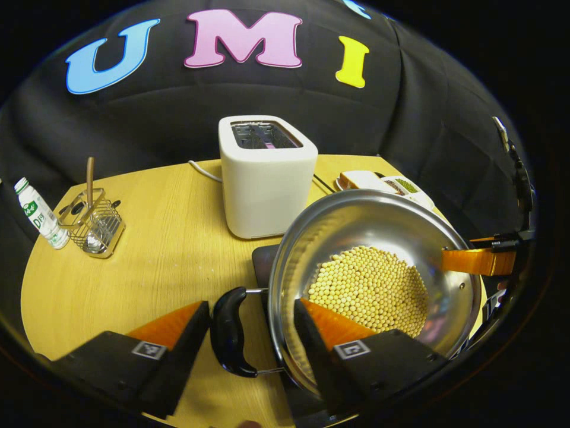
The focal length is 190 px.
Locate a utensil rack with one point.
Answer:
(94, 223)

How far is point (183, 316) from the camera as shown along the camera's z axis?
8.7cm

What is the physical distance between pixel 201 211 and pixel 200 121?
333 mm

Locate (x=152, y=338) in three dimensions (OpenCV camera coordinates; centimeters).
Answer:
(-5.6, 6.5, 5.2)

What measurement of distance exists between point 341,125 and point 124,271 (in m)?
0.761

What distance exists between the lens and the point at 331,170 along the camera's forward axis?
470 millimetres

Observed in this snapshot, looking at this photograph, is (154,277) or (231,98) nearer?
(154,277)

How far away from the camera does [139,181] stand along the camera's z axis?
0.358m

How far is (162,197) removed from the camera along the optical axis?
324 mm

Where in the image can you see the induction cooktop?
[264, 264]

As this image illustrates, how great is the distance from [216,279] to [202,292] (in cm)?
2.6

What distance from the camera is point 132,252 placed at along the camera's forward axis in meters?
0.220

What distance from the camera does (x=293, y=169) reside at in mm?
210

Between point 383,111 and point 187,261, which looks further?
point 383,111

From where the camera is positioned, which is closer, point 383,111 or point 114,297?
point 114,297

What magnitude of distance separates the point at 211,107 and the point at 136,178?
294 mm

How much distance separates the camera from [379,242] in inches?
8.58

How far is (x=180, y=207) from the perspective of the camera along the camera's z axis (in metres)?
0.311

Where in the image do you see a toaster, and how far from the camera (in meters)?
[267,176], 0.207 meters

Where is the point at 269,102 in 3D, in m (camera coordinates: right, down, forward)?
(-0.032, -0.373, 0.478)
